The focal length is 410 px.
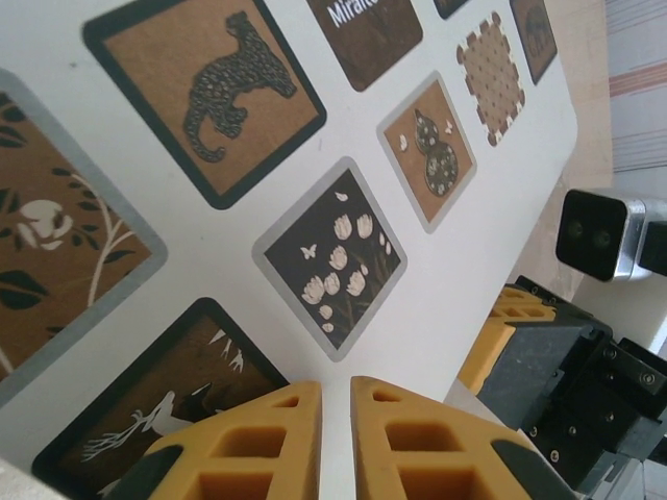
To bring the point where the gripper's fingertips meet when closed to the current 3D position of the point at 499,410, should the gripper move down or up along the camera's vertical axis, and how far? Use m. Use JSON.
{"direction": "down", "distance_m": 0.041}

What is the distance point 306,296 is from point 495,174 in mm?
101

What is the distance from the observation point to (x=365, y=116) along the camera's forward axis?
0.367 feet

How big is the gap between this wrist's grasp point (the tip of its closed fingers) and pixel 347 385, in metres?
0.01

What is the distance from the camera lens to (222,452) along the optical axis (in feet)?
0.22

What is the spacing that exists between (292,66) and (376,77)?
0.03m

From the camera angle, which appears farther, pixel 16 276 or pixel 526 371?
pixel 526 371

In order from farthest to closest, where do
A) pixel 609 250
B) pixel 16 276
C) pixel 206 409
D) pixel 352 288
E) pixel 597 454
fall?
pixel 609 250, pixel 597 454, pixel 352 288, pixel 206 409, pixel 16 276

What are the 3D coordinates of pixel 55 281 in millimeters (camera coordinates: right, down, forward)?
(-44, 6, 65)

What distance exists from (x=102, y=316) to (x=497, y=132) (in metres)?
0.15

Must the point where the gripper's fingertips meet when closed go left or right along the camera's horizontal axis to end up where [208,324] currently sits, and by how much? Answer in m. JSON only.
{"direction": "left", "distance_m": 0.025}

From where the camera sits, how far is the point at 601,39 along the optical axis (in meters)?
0.50

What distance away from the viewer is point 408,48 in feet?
0.40

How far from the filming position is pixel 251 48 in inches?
3.48

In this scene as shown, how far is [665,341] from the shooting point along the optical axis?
18.7cm

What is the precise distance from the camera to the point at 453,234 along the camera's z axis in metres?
0.14

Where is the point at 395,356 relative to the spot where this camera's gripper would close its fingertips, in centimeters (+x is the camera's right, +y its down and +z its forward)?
(1.8, -0.3, 2.4)

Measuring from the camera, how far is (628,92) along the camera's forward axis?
0.56 meters

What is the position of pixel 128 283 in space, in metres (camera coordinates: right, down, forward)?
(-0.036, 0.006, 0.072)

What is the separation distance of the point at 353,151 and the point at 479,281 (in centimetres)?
7.4

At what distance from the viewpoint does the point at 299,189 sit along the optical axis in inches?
3.80

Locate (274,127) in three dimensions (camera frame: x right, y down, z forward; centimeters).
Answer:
(-1.2, -2.7, 9.2)

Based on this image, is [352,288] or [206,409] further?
[352,288]

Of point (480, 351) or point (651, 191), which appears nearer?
point (480, 351)

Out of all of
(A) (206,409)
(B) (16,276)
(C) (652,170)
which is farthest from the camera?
(C) (652,170)
